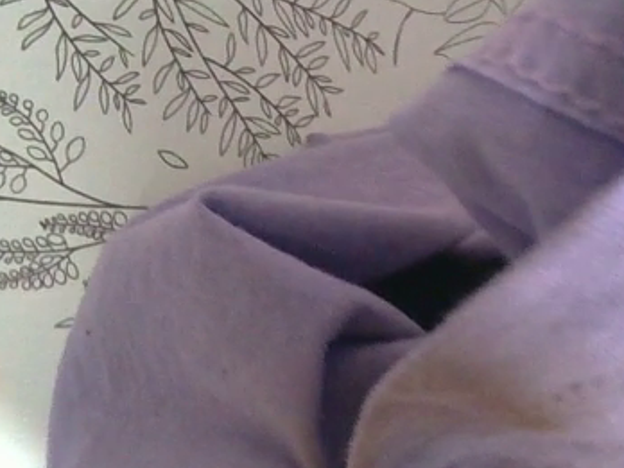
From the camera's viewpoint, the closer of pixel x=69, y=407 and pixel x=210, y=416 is pixel x=210, y=416.
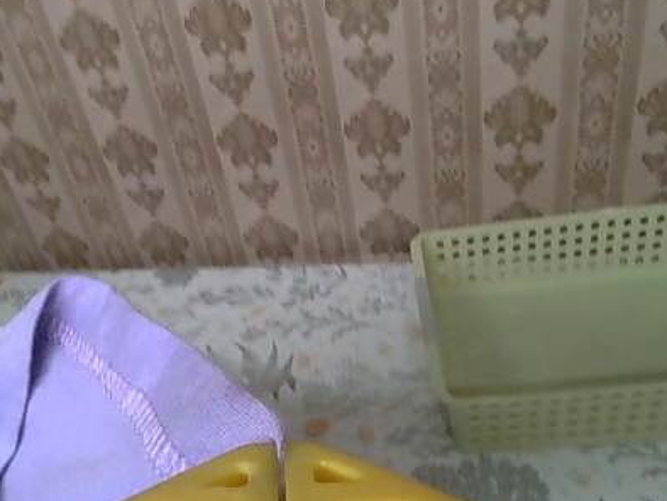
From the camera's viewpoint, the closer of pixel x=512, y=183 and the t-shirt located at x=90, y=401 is the t-shirt located at x=90, y=401.
